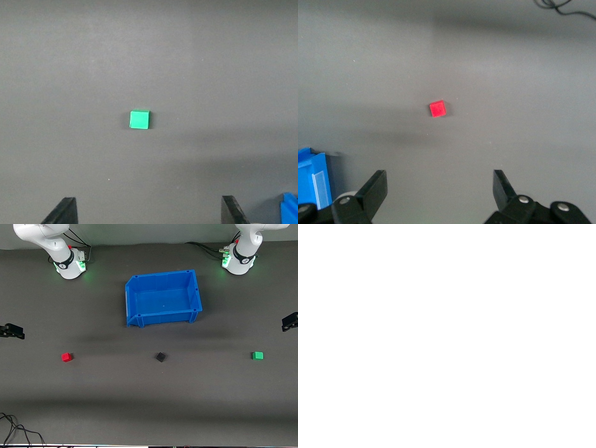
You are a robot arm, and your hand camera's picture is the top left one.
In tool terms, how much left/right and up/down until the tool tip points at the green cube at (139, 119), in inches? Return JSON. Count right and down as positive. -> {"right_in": -1.8, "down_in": -1.2}
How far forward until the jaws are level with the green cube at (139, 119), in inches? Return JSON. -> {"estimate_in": 14.7}
